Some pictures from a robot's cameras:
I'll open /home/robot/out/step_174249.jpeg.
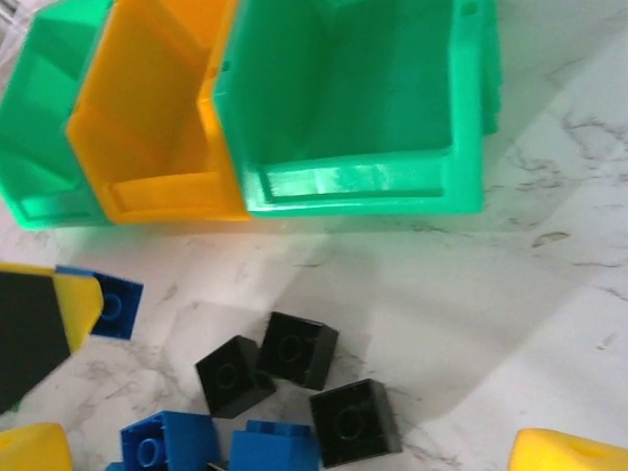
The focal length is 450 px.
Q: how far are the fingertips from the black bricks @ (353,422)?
approximately 10.9 centimeters
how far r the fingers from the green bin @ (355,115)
approximately 22.5 centimeters
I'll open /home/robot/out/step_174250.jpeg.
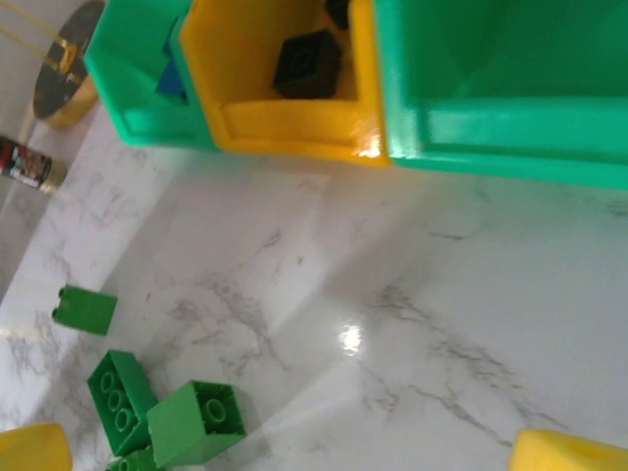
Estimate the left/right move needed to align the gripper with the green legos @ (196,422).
left: 4.7 centimeters
